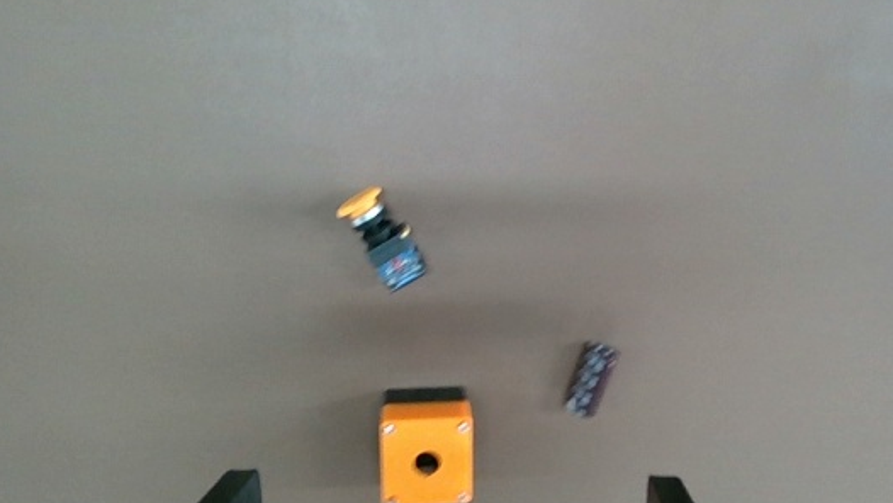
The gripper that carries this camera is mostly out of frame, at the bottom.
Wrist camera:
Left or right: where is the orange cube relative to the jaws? Left.
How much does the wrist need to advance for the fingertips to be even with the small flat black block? 40.3 cm.
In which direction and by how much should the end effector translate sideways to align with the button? 8.3 cm to the left.
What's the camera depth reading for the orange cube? 54.4 cm.
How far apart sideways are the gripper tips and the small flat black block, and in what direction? 9.3 cm to the right.
